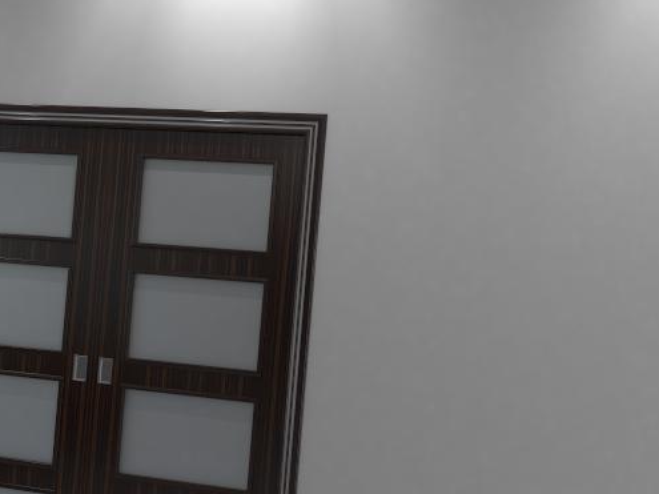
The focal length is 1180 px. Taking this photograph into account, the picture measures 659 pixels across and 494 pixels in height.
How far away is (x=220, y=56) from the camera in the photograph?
4501 millimetres

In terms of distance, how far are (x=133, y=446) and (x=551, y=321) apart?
5.49 ft

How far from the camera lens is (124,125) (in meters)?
4.59

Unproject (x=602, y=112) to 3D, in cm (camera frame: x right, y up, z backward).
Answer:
(94, 46, -410)

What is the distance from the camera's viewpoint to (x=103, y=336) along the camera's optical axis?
4.59 meters

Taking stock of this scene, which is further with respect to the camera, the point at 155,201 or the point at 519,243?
the point at 155,201

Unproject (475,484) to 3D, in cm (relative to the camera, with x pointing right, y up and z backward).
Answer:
(51, -83, -414)

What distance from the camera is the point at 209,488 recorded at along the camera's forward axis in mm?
4424

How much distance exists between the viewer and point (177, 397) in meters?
4.51

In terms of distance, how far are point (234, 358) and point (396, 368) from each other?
2.08ft

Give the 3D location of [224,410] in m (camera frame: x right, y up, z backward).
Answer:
(-0.40, -0.62, -4.45)

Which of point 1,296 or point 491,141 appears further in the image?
point 1,296

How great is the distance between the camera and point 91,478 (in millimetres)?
4569

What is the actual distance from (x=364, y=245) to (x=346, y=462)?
79 cm

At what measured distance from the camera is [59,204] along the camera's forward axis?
15.4 ft

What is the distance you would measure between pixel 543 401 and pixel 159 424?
1.47 m

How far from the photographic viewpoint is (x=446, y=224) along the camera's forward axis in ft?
13.8

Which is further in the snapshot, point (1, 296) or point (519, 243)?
point (1, 296)

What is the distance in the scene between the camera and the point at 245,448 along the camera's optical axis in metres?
4.42

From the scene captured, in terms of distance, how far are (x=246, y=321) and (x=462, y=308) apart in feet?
2.72

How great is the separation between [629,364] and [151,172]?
1930mm
